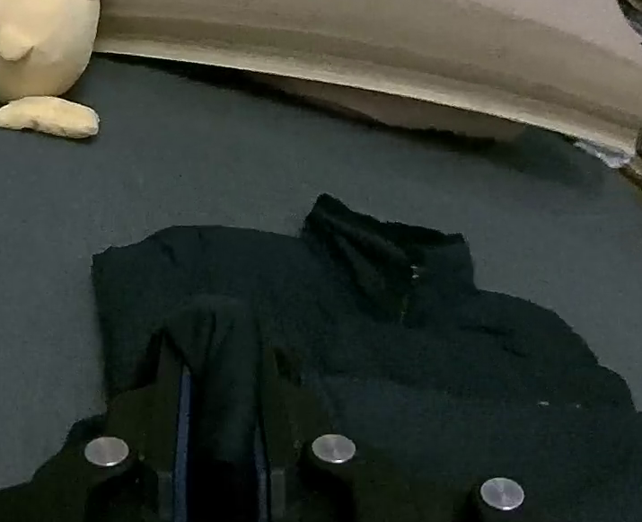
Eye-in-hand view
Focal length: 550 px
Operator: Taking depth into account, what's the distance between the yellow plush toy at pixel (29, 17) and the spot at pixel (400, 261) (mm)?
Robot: 449
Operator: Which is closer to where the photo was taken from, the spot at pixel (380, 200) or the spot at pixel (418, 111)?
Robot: spot at pixel (380, 200)
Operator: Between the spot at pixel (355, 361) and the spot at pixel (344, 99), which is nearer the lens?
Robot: spot at pixel (355, 361)
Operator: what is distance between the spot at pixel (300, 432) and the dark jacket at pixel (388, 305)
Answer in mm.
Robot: 401
